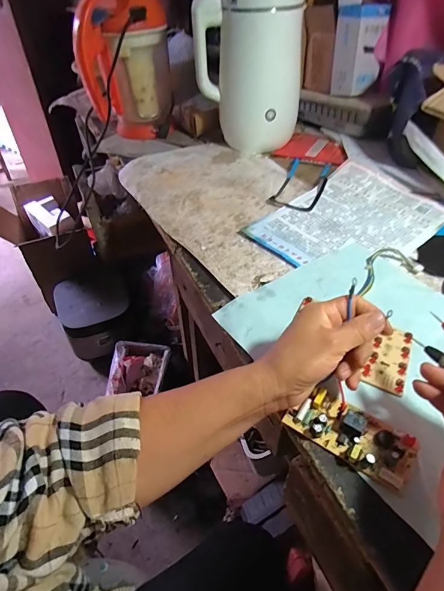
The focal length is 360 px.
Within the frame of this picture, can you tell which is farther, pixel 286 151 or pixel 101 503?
pixel 286 151

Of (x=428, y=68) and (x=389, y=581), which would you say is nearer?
(x=389, y=581)

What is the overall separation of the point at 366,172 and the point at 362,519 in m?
0.56

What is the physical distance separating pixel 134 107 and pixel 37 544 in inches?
35.12

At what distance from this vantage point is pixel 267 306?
17.33 inches

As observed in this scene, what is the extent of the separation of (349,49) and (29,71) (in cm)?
136.6

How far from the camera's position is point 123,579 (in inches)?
21.12

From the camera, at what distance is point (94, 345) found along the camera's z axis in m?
1.26

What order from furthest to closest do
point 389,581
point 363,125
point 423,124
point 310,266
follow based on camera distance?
point 363,125 → point 423,124 → point 310,266 → point 389,581

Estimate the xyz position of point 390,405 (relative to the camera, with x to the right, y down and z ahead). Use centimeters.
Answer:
(16.5, 10.7, 35.0)

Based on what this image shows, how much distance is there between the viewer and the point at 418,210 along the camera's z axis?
0.57 meters

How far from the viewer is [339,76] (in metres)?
0.77

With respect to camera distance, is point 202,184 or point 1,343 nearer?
point 202,184

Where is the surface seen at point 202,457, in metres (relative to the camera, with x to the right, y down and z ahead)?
(-0.017, 0.143, 0.315)

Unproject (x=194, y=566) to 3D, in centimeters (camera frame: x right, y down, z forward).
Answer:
(-4.0, 40.0, 52.7)

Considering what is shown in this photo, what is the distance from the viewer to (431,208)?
57.6 centimetres

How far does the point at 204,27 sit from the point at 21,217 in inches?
42.31

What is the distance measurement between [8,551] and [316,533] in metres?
0.30

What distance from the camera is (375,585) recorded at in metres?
0.33

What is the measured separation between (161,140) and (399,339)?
0.73 meters

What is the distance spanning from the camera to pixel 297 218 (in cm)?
58.4

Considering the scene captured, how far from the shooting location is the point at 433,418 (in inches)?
13.29

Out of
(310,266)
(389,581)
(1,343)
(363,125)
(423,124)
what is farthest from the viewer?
(1,343)
